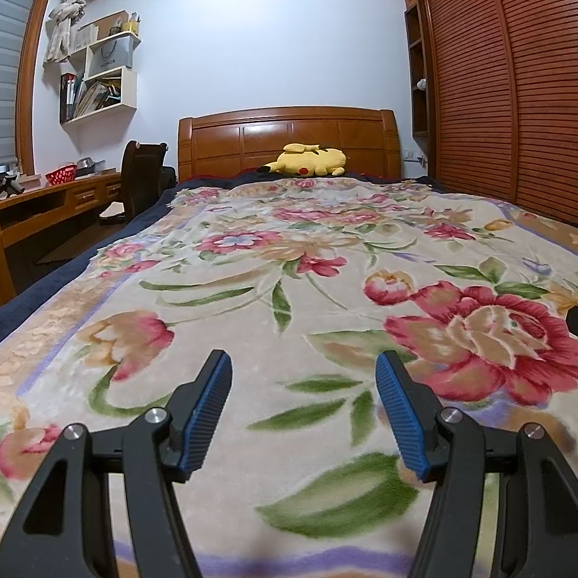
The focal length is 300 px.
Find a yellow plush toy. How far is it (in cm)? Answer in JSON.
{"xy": [308, 162], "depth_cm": 159.2}
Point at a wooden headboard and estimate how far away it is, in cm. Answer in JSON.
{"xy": [289, 138], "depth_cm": 174.5}
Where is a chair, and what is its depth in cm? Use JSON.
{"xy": [140, 179], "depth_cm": 116.9}
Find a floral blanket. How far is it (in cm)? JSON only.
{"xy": [308, 267], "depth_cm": 52.5}
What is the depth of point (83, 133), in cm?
157.4
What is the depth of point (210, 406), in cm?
8.6
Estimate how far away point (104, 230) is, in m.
1.228
